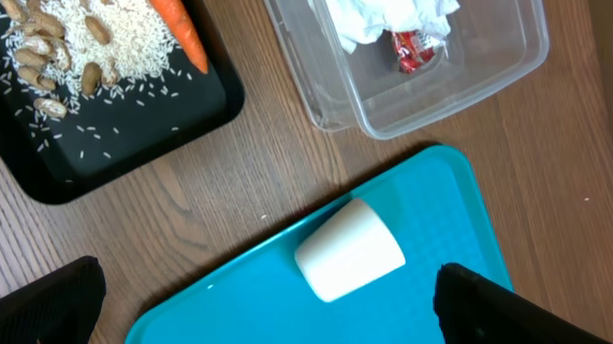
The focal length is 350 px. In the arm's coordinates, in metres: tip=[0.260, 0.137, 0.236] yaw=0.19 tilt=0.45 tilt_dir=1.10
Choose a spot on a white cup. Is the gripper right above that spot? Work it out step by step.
White cup: pixel (349, 254)
Spot straight below the gripper: (196, 161)
Offset right in the picture: about 0.133 m
Offset up in the picture: about -0.084 m
Picture right, in the arm's axes = (cos(yaw), sin(yaw)) = (cos(0.19), sin(0.19)) = (0.982, 0.189)
Picture up, in the arm's axes = (-sin(yaw), cos(yaw)) = (-0.189, 0.982)
Move = offset right * picture right + offset up * picture up = 0.133 * (0.982, 0.189) + (-0.084) * (-0.189, 0.982) = (0.146, -0.057) m
New position = tip + move = (0.260, 0.137) + (0.146, -0.057) = (0.406, 0.080) m
Distance to move = sqrt(0.146^2 + (-0.057)^2) = 0.157 m
Lined up (within 0.02 m)? 0.157 >= 0.02, so no
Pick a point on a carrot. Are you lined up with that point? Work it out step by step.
Carrot: pixel (163, 0)
Spot straight below the gripper: (196, 161)
Offset right in the picture: about -0.027 m
Offset up in the picture: about 0.136 m
Picture right, in the arm's axes = (cos(yaw), sin(yaw)) = (cos(0.19), sin(0.19)) = (0.982, 0.189)
Picture up, in the arm's axes = (-sin(yaw), cos(yaw)) = (-0.189, 0.982)
Move = offset right * picture right + offset up * picture up = -0.027 * (0.982, 0.189) + 0.136 * (-0.189, 0.982) = (-0.052, 0.128) m
New position = tip + move = (0.260, 0.137) + (-0.052, 0.128) = (0.208, 0.265) m
Distance to move = sqrt((-0.052)^2 + 0.128^2) = 0.138 m
Lined up (within 0.02 m)? 0.138 >= 0.02, so no
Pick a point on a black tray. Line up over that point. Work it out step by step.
Black tray: pixel (56, 175)
Spot straight below the gripper: (196, 161)
Offset right in the picture: about -0.120 m
Offset up in the picture: about -0.009 m
Picture right, in the arm's axes = (cos(yaw), sin(yaw)) = (cos(0.19), sin(0.19)) = (0.982, 0.189)
Picture up, in the arm's axes = (-sin(yaw), cos(yaw)) = (-0.189, 0.982)
Move = offset right * picture right + offset up * picture up = -0.120 * (0.982, 0.189) + (-0.009) * (-0.189, 0.982) = (-0.116, -0.032) m
New position = tip + move = (0.260, 0.137) + (-0.116, -0.032) = (0.144, 0.105) m
Distance to move = sqrt((-0.116)^2 + (-0.032)^2) = 0.120 m
Lined up already (within 0.02 m)? 0.120 >= 0.02, so no
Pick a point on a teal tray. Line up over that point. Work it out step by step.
Teal tray: pixel (251, 305)
Spot straight below the gripper: (196, 161)
Offset right in the picture: about 0.053 m
Offset up in the picture: about -0.153 m
Picture right, in the arm's axes = (cos(yaw), sin(yaw)) = (cos(0.19), sin(0.19)) = (0.982, 0.189)
Picture up, in the arm's axes = (-sin(yaw), cos(yaw)) = (-0.189, 0.982)
Move = offset right * picture right + offset up * picture up = 0.053 * (0.982, 0.189) + (-0.153) * (-0.189, 0.982) = (0.081, -0.140) m
New position = tip + move = (0.260, 0.137) + (0.081, -0.140) = (0.341, -0.003) m
Distance to move = sqrt(0.081^2 + (-0.140)^2) = 0.162 m
Lined up already (within 0.02 m)? 0.162 >= 0.02, so no
